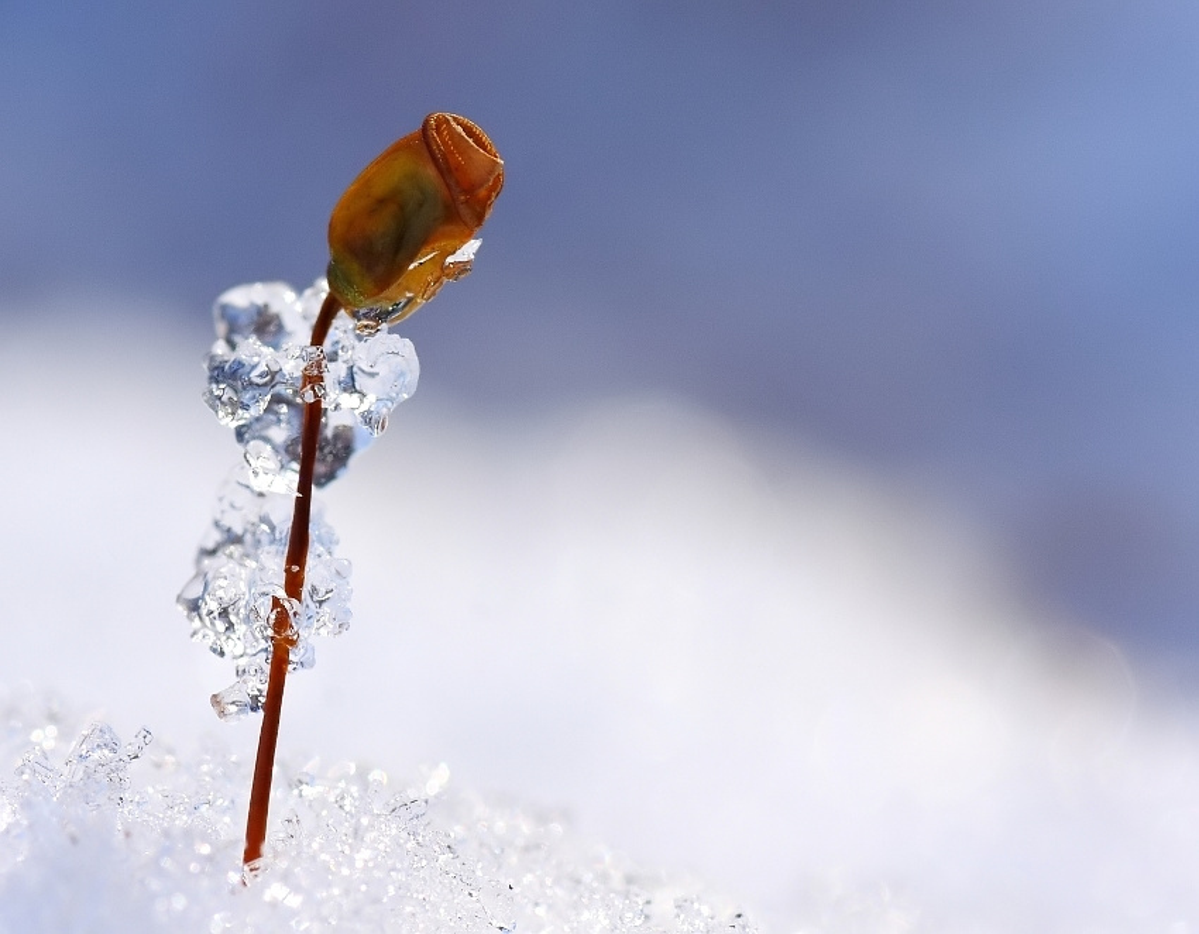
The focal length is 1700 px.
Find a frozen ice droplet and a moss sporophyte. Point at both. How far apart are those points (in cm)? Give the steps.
Frozen ice droplet: pixel (387, 368), depth: about 3.0 cm
Moss sporophyte: pixel (320, 412), depth: about 2.9 cm
Difference across the image: about 0.1 cm
Depth difference = 3.0 - 2.9 = 0.1 cm
Straight-line distance = sqrt(difference across the image^2 + depth difference^2) = sqrt(0.1^2 + 0.1^2) = 0.1 cm
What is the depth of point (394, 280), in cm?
2.7
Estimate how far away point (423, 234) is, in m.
0.027
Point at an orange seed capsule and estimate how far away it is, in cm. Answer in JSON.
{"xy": [412, 217], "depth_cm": 2.7}
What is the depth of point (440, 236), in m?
0.027
